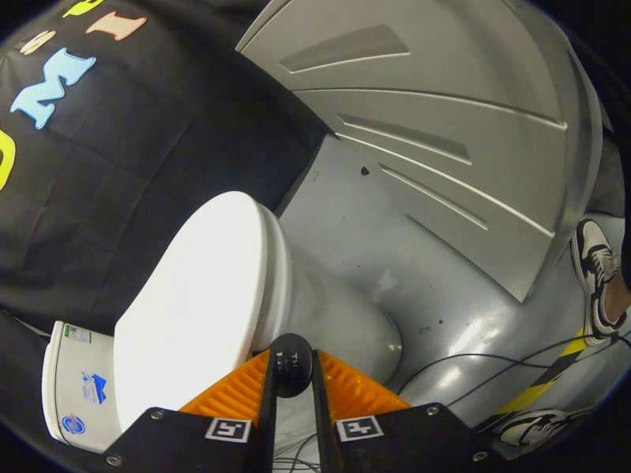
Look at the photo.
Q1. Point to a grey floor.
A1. (354, 227)

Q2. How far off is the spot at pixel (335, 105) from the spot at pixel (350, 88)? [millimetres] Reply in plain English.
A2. Close to 75 millimeters.

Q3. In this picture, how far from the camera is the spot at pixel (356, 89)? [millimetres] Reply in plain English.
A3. Looks like 202 millimeters.

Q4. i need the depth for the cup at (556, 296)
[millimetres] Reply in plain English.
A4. I don't see the cup anywhere in the frame.

